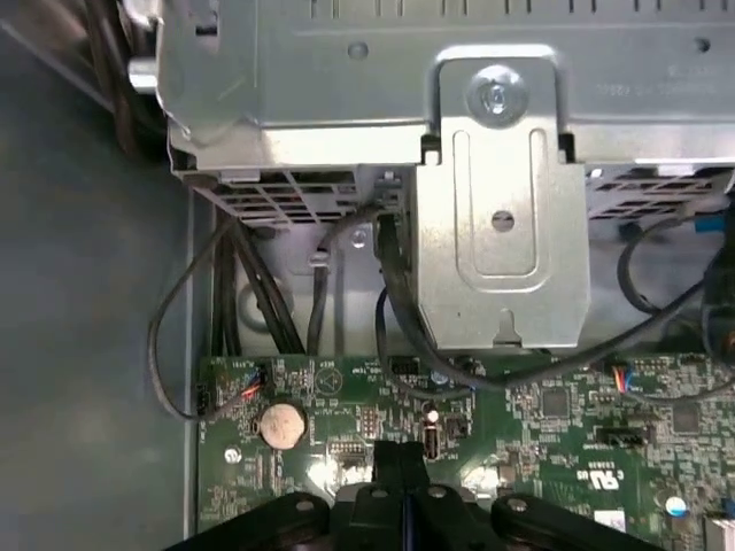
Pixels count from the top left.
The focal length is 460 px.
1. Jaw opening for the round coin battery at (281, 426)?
0.8 in
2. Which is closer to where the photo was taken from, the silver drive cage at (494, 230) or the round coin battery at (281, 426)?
the silver drive cage
